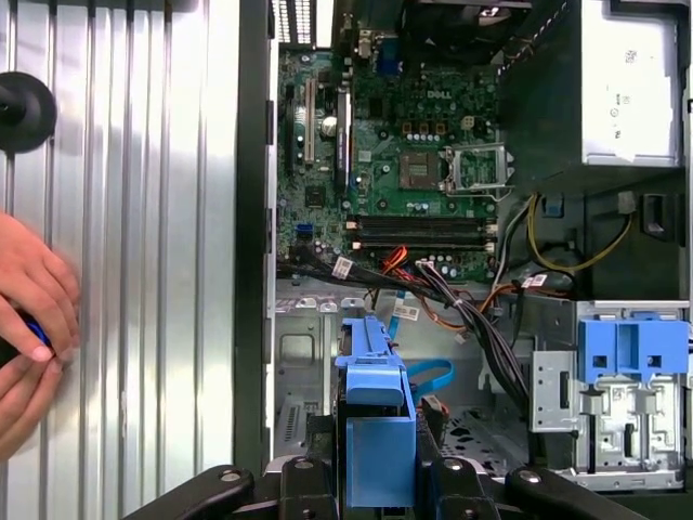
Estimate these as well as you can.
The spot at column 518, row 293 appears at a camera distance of 40 cm.
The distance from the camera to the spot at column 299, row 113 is 45 cm.
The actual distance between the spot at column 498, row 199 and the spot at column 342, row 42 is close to 23 cm.
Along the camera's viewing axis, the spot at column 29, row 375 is 40 cm out.
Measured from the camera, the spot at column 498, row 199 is 47 cm away.
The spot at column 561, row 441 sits 33 cm from the camera.
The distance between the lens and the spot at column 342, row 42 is 43 cm.
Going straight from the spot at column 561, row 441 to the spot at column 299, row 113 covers 38 cm.
